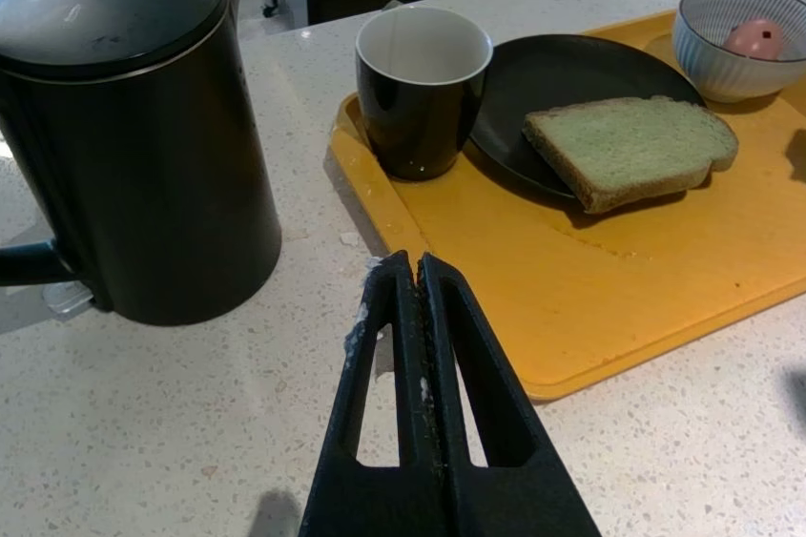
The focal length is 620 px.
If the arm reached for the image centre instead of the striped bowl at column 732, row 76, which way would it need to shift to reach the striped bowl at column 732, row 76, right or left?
right

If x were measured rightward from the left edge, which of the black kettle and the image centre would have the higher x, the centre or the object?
the centre

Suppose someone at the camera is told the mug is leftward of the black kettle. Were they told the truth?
no

